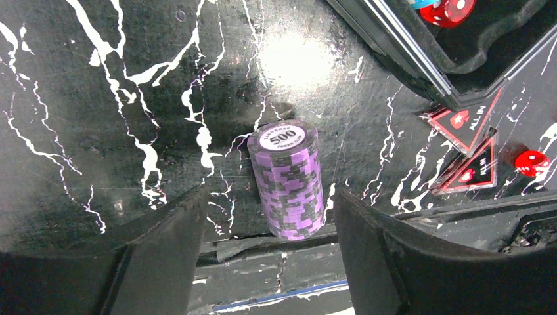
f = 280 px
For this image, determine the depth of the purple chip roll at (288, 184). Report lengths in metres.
Roughly 0.155 meters.
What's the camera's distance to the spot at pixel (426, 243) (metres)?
Roughly 0.076 meters.
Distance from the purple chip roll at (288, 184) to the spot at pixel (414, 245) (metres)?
Roughly 0.086 meters.
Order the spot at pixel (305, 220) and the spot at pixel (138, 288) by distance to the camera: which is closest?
The spot at pixel (138, 288).
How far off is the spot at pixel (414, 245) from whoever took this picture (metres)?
Roughly 0.074 meters.
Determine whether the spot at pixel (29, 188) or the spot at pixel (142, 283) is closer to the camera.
The spot at pixel (142, 283).
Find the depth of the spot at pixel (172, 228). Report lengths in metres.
Roughly 0.099 meters.
